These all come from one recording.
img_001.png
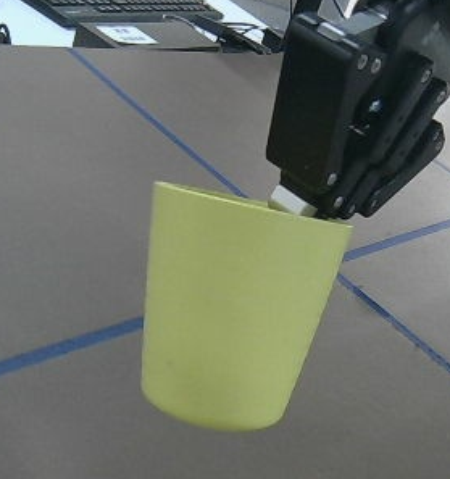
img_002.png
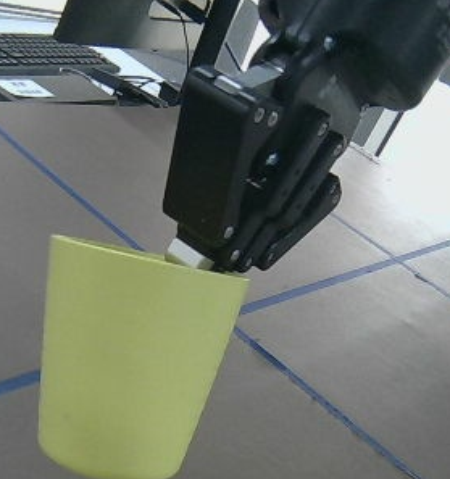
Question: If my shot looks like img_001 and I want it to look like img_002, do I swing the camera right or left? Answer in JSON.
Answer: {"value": "right"}

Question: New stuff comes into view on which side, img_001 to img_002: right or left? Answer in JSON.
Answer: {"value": "right"}

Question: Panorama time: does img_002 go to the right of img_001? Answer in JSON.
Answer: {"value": "yes"}

